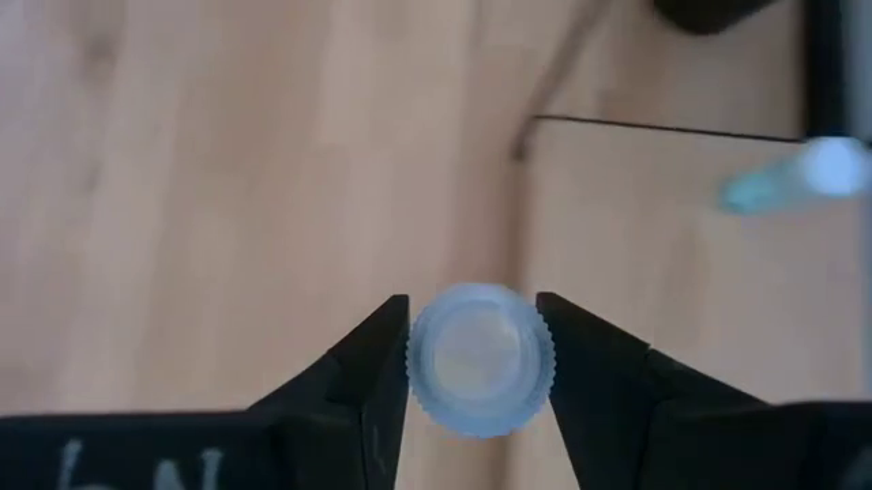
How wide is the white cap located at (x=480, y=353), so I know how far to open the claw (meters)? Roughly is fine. 0.03 m
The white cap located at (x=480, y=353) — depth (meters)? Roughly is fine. 0.09 m
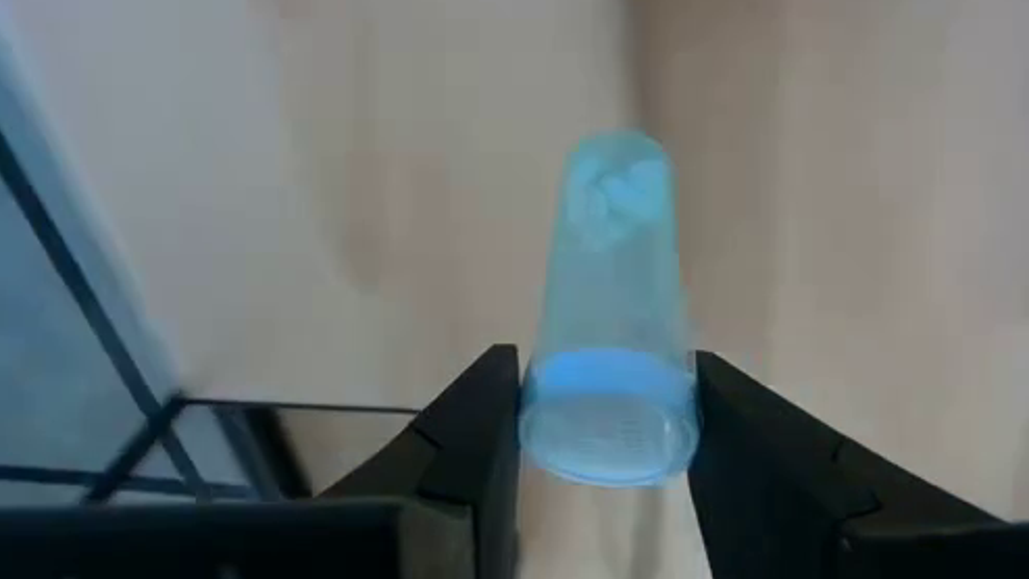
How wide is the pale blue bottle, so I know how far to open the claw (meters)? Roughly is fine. 0.02 m
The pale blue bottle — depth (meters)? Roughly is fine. 0.08 m
